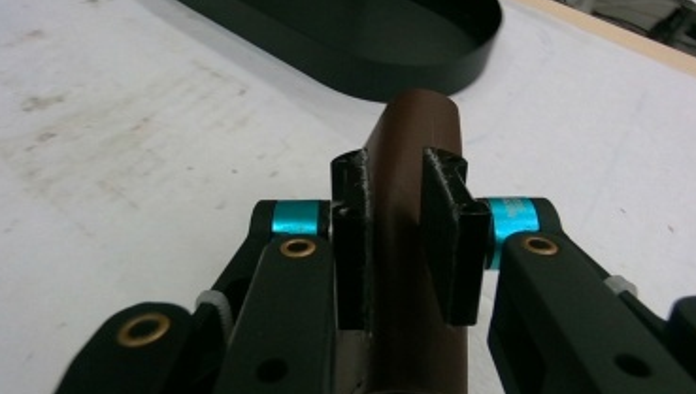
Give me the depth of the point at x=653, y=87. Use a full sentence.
The distance from the camera to the point at x=653, y=87 is 0.302 m.

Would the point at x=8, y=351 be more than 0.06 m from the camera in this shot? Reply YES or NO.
YES

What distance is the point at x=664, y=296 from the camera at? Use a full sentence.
The distance from the camera to the point at x=664, y=296 is 0.195 m.

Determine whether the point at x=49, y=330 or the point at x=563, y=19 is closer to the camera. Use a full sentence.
Between the point at x=49, y=330 and the point at x=563, y=19, the one more in the foreground is the point at x=49, y=330.

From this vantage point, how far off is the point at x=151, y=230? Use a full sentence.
The distance from the camera to the point at x=151, y=230 is 0.196 m.

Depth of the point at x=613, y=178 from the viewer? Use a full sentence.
The point at x=613, y=178 appears at a camera distance of 0.242 m.

